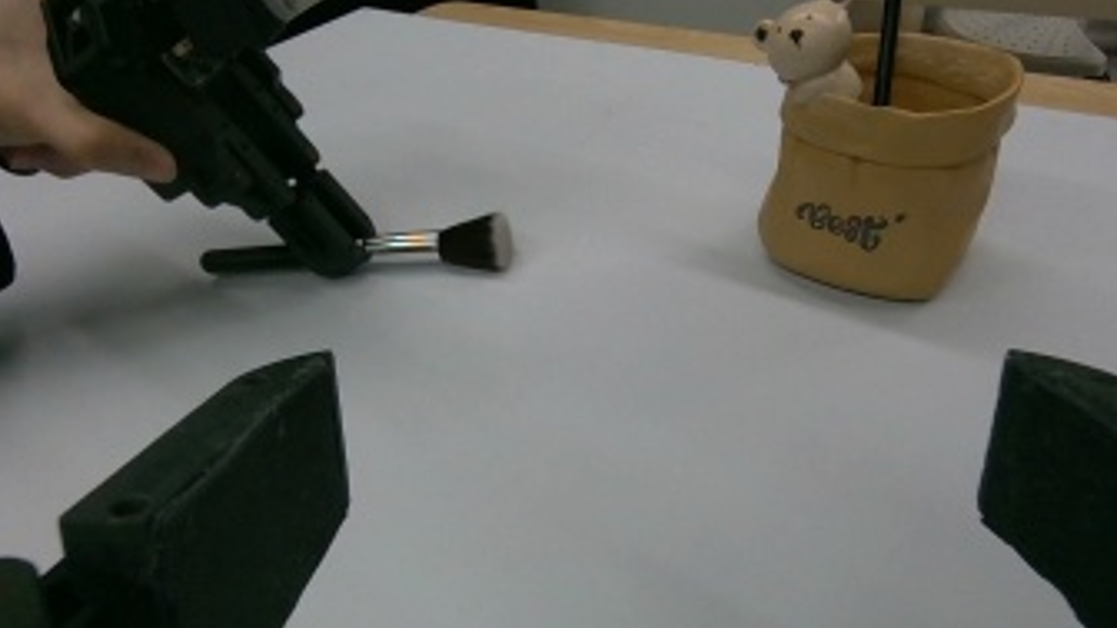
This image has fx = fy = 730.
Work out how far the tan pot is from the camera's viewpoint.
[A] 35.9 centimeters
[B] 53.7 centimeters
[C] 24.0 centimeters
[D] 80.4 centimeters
C

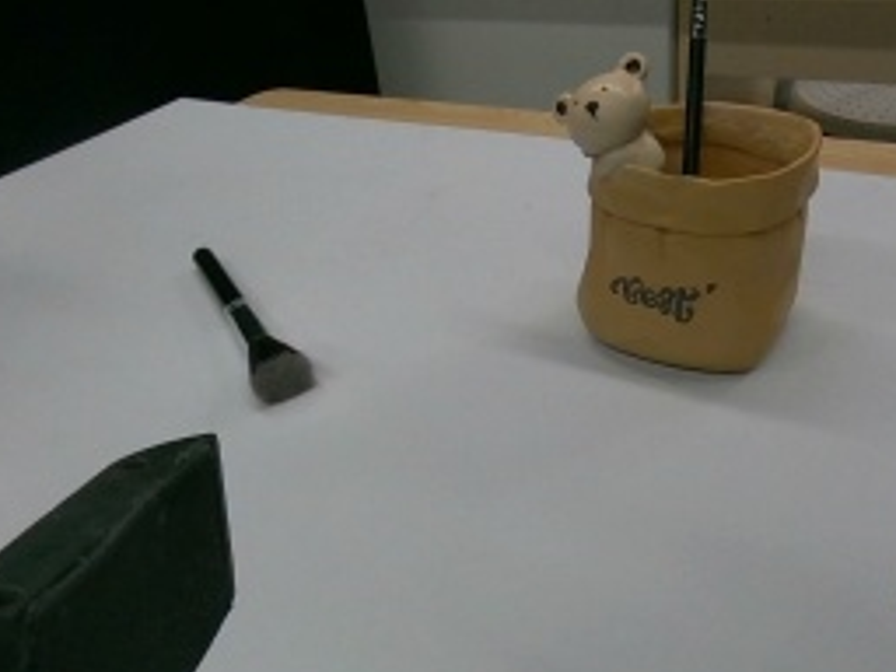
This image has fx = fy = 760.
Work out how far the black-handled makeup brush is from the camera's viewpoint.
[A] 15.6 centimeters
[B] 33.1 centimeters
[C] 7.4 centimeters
B

